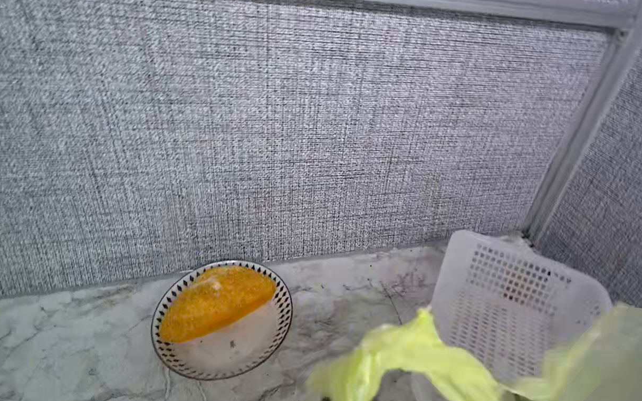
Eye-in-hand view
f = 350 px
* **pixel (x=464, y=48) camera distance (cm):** 56
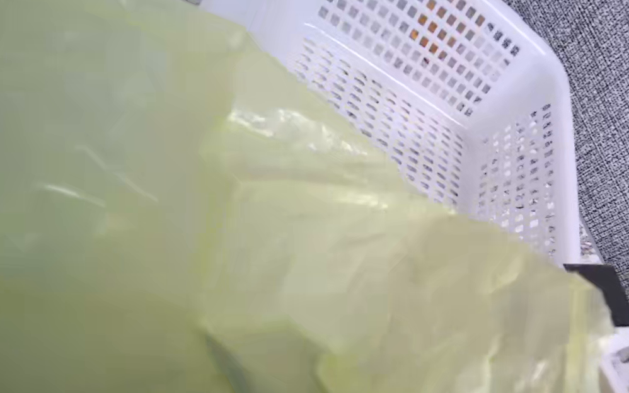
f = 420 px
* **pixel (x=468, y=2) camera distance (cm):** 37
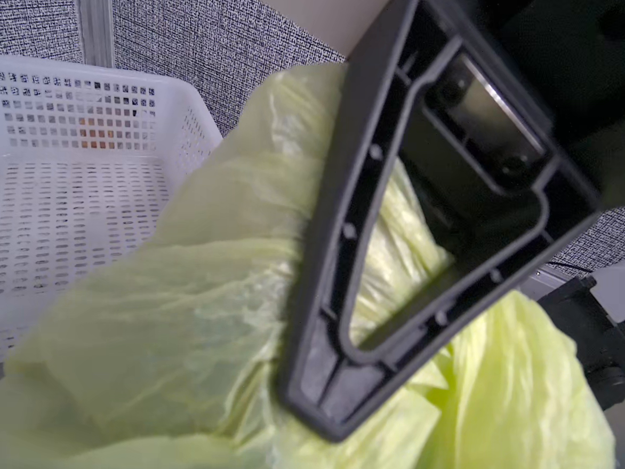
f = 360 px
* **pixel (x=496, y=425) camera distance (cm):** 7
